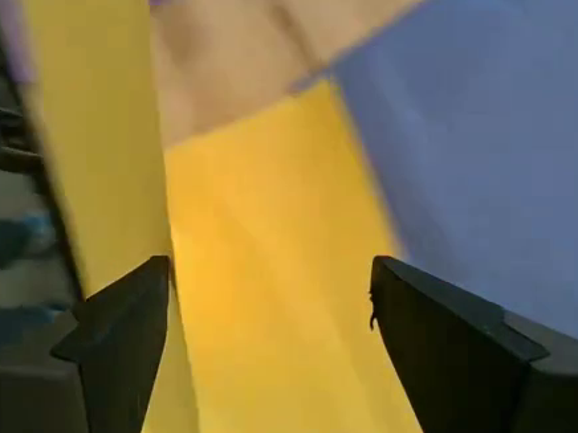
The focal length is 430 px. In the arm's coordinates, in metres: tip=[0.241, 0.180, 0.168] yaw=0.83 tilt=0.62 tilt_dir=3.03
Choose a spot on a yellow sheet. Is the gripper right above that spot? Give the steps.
Yellow sheet: at (280, 219)
Spot straight below the gripper: (360, 266)
Offset right in the image ≈ -0.052 m
Offset up in the image ≈ 0.031 m
Image right, in the arm's axes = (cos(yaw), sin(yaw)) = (cos(0.83), sin(0.83)) = (0.675, 0.738)
Image up, in the arm's axes = (-sin(yaw), cos(yaw)) = (-0.738, 0.675)
Move = offset right × image right + offset up × image up = -0.052 × (0.675, 0.738) + 0.031 × (-0.738, 0.675) = (-0.058, -0.017) m
Goal = tip + move = (0.241, 0.180) + (-0.058, -0.017) = (0.183, 0.163) m
Length of the move = √((-0.058)² + (-0.017)²) = 0.060 m
Lined up (within 0.02 m)? 0.060 ≥ 0.02, so no
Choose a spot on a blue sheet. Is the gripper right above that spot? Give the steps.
Blue sheet: at (501, 88)
Spot straight below the gripper: (360, 266)
Offset right in the image ≈ 0.087 m
Offset up in the image ≈ 0.108 m
Image right, in the arm's axes = (cos(yaw), sin(yaw)) = (cos(0.83), sin(0.83)) = (0.675, 0.738)
Image up, in the arm's axes = (-sin(yaw), cos(yaw)) = (-0.738, 0.675)
Move = offset right × image right + offset up × image up = 0.087 × (0.675, 0.738) + 0.108 × (-0.738, 0.675) = (-0.021, 0.137) m
Goal = tip + move = (0.241, 0.180) + (-0.021, 0.137) = (0.220, 0.317) m
Length of the move = √((-0.021)² + 0.137²) = 0.139 m
Lined up (within 0.02 m)? 0.139 ≥ 0.02, so no
